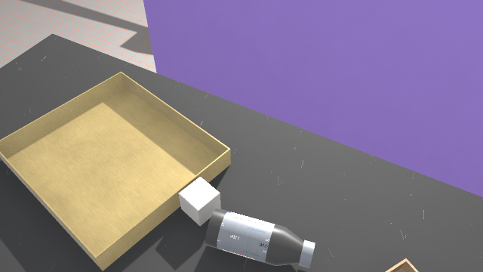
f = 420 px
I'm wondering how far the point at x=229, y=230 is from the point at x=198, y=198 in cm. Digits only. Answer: 6.5
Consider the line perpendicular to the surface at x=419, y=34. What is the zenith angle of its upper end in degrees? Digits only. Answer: 90
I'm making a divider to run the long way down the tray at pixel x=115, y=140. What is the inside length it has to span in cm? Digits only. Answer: 25.2
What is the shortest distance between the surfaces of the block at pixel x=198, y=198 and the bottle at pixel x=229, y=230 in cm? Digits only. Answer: 1.2
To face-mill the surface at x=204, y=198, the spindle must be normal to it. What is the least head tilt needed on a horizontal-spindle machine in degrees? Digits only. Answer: 89
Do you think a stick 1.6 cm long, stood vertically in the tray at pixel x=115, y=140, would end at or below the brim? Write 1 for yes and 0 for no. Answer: 1
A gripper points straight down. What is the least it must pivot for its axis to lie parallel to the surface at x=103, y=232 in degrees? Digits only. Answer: 90
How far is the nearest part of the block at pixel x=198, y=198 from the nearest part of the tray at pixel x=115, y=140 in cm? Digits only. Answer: 0.5
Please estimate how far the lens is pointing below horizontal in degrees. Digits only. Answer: 47
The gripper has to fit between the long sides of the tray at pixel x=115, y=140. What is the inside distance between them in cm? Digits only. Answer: 22.1
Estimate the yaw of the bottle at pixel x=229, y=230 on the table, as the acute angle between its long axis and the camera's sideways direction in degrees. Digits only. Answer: 18
